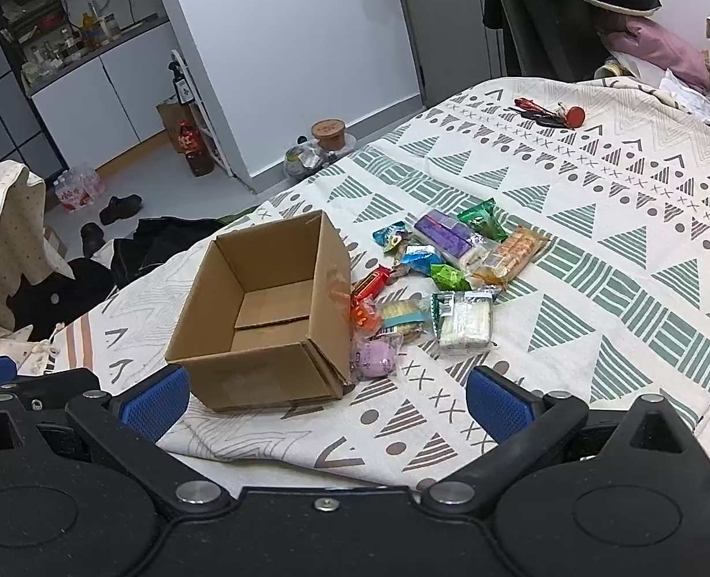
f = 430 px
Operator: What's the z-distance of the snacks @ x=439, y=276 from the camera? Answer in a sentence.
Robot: The depth is 46.7cm.
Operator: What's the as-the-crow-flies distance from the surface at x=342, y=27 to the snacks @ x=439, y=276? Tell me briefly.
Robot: 147.0cm
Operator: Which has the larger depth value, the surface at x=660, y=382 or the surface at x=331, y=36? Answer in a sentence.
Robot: The surface at x=331, y=36 sits farther back.
